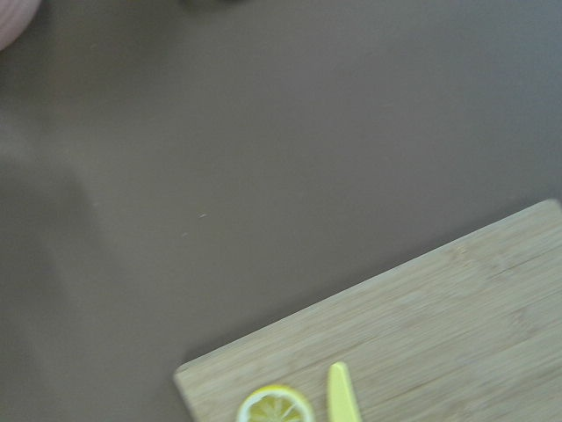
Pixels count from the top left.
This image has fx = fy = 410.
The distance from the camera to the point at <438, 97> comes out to 13 inches.
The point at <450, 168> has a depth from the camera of 13 inches.
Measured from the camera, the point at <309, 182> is 13 inches away.
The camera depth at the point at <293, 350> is 12 inches.
